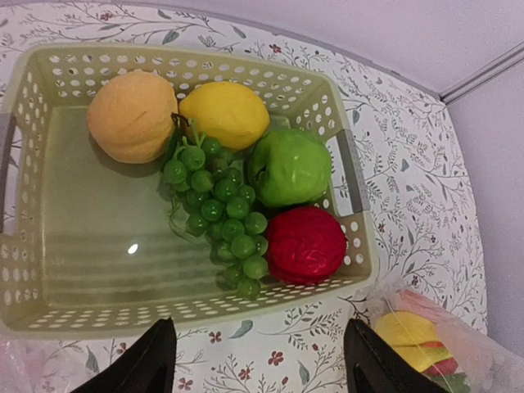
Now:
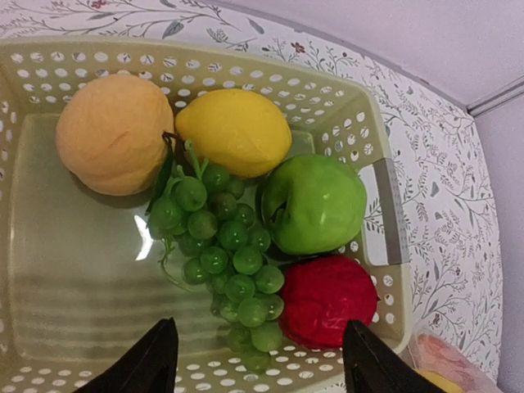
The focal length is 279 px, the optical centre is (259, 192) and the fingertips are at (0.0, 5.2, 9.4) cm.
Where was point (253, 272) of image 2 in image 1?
[242, 216]
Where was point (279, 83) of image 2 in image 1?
[257, 75]
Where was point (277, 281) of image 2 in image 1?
[261, 223]
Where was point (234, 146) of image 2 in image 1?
[224, 122]
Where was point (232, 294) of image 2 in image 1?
[226, 234]
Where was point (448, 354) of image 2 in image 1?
[422, 302]
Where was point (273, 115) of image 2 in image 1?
[253, 100]
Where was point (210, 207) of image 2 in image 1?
[208, 168]
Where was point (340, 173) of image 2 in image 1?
[307, 140]
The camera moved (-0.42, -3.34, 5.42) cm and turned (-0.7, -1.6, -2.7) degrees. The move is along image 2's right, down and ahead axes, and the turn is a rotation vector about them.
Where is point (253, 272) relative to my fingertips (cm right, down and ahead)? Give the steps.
Same point in image 1: (242, 216)
Lens distortion: small
Without the rotation = (242, 216) rotated by (0.7, 1.6, 2.7) degrees = (249, 212)
Disparity in y = 212 - 272 = -60 px
Pixels from centre = 212 - 192 = 20 px
Depth = (focal length * move down - pixels from centre * move ahead) / disparity = (279 * (-3.34) - 20 * 5.42) / (-60) = (-931.86 - 108.4) / (-60) = -1040.26 / (-60) = 17.3 cm
Right of the camera = (x - centre x) * depth / focal length = (253 - 259) * 17.3 / 279 = -0.4 cm
Down from the camera = (y - centre y) * depth / focal length = (272 - 192) * 17.3 / 279 = 5.0 cm
Offset = (right, down, depth) - fingertips = (-0.4, 5.0, 17.3) - (0.0, 5.2, 9.4) = (-0.4, -0.2, 7.9) cm
Is that point where the fingertips would close? no
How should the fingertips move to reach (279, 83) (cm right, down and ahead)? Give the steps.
Same point in image 1: (257, 75)
Lens distortion: too large to triangulate
Estimated depth ≈ 19.3 cm
Right of the camera ≈ 1.5 cm
Down from the camera ≈ -8.0 cm
Offset = (right, down, depth) - fingertips = (1.5, -8.0, 19.3) - (0.0, 5.2, 9.4) = (1.5, -13.2, 9.9) cm
Is that point where the fingertips would close? no
